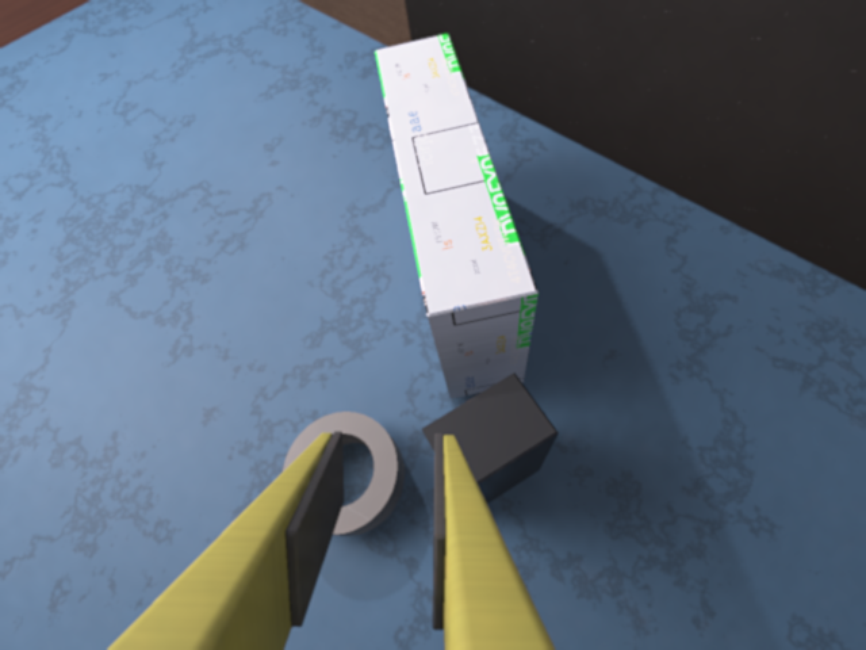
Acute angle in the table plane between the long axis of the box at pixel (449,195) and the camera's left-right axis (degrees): 80
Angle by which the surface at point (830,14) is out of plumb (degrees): 0
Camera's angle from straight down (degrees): 29
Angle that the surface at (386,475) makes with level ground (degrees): 0
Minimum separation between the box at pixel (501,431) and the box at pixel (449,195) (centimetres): 2
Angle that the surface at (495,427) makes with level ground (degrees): 0
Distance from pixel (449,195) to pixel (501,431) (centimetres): 9
